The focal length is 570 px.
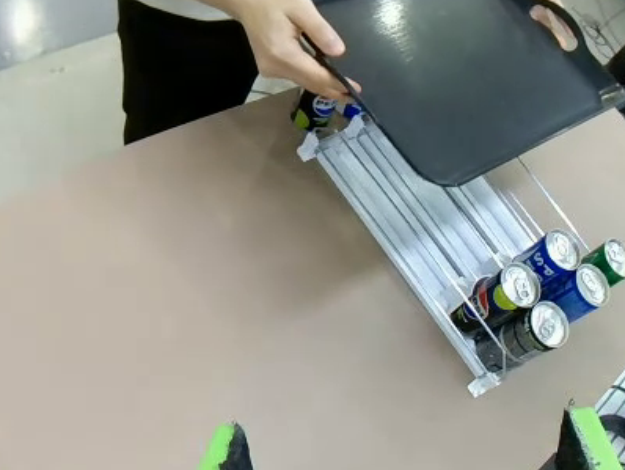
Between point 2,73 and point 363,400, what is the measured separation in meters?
1.689

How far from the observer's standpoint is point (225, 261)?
0.626 m

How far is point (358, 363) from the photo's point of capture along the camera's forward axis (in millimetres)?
614

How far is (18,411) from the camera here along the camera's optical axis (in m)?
0.487

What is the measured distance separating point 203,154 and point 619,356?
0.643m

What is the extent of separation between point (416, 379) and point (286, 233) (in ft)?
0.743

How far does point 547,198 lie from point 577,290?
29.0 centimetres

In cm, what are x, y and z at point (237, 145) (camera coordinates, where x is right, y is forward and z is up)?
(-9.4, 70.3, 11.2)

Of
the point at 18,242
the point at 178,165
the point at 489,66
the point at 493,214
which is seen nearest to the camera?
the point at 18,242

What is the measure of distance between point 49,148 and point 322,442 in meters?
1.386

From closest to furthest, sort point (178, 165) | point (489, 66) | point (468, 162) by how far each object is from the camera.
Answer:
point (468, 162)
point (489, 66)
point (178, 165)

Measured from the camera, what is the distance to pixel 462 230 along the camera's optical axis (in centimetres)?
73.9

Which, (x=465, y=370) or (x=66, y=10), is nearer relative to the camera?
(x=465, y=370)

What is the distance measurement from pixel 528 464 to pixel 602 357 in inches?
8.48

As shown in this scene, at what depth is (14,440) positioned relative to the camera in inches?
18.64

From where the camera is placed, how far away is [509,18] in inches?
27.30

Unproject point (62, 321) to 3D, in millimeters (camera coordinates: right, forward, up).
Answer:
(-258, 541, -85)

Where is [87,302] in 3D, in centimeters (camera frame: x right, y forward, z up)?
(-23.5, 55.9, -6.7)

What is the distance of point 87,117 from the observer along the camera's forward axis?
1.679 meters

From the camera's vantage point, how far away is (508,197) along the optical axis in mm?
799

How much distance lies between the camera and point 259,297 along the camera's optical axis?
618 millimetres

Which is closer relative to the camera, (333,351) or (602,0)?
(333,351)

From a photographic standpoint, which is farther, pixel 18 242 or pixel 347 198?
pixel 347 198
